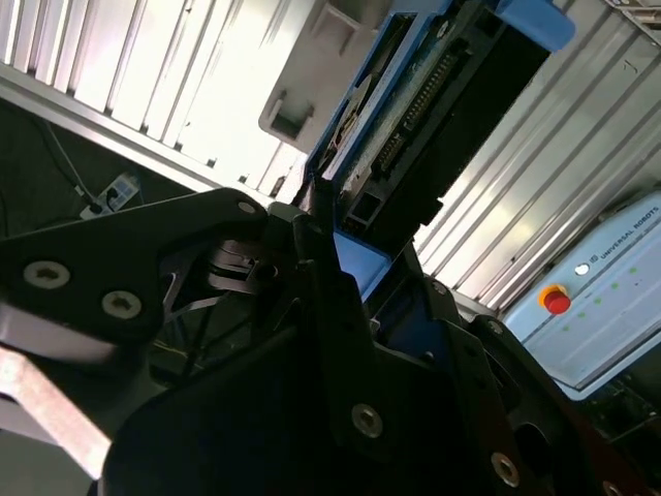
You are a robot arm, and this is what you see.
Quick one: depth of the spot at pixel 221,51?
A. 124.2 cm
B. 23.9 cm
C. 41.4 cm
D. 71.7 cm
C
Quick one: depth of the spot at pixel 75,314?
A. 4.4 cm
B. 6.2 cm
B
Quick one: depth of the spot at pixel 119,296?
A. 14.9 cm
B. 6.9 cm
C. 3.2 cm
B
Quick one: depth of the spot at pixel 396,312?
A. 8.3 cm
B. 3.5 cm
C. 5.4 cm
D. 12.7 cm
D
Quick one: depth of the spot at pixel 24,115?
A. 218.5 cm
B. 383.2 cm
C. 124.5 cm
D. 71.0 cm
C
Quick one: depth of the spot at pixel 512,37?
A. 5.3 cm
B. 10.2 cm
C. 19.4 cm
B
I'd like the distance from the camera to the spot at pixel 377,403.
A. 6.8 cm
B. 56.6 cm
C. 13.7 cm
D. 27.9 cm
A
